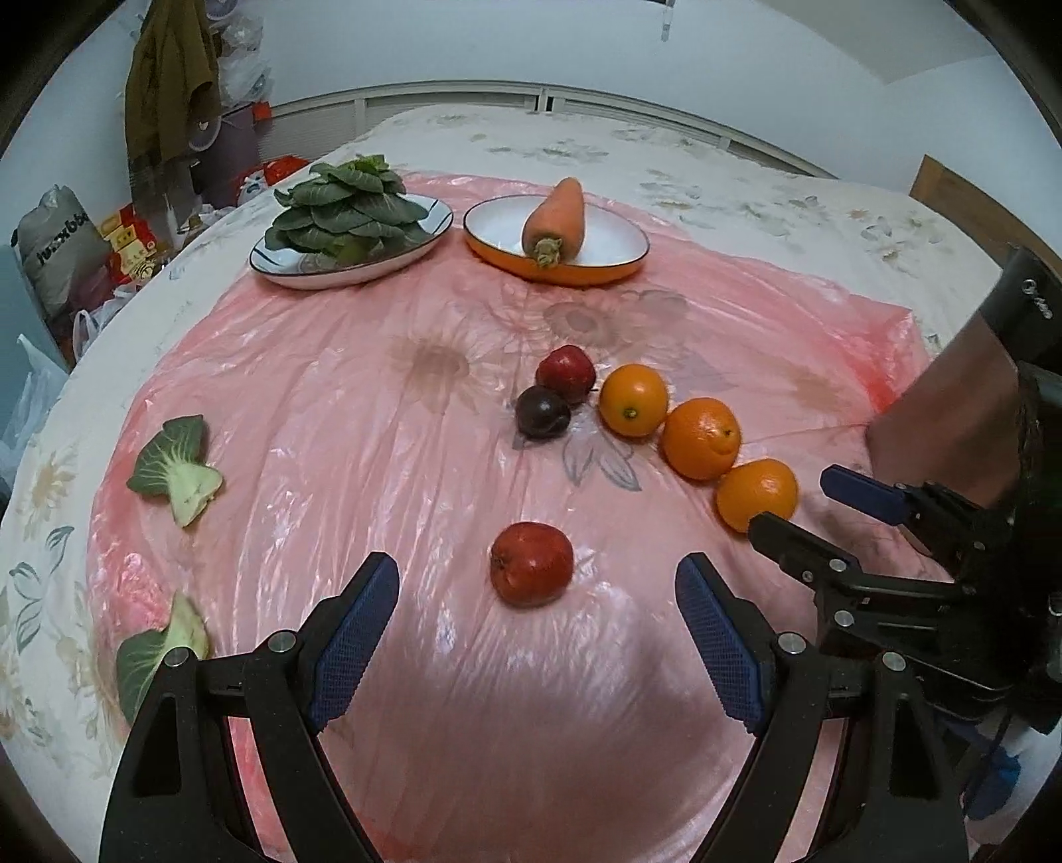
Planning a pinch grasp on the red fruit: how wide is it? Roughly 3.3 centimeters
